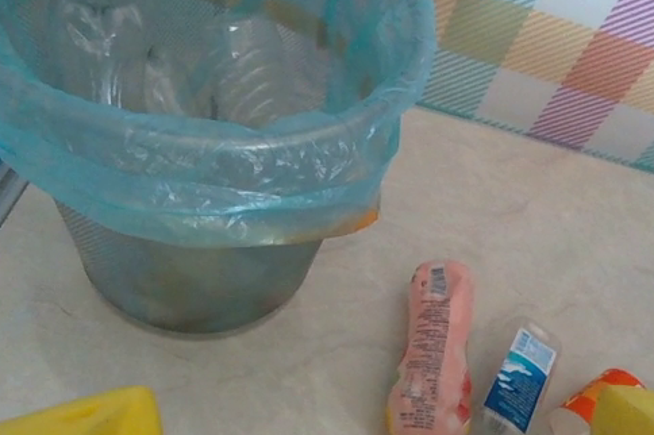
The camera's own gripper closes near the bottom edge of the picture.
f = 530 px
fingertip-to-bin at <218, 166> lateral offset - left 2.8 in
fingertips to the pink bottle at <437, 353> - 14.6 in
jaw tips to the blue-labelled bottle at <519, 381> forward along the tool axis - 11.1 in
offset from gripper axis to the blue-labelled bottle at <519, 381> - right 5.1 in / down 10.3 in
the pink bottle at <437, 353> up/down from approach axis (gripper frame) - down 9.1 in
